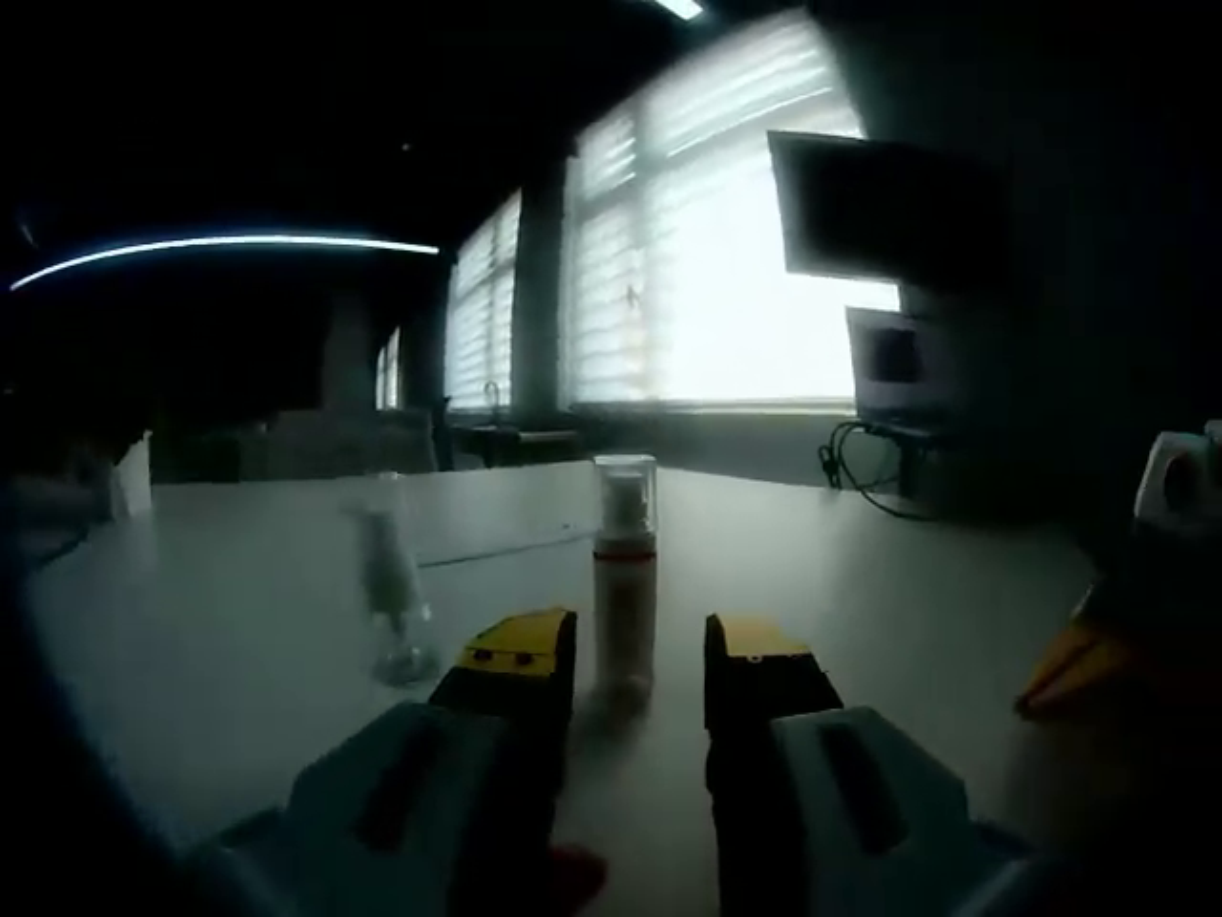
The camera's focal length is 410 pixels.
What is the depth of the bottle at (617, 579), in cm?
18.1
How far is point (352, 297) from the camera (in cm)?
370.5
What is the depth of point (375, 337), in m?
3.932
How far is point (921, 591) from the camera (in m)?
0.251
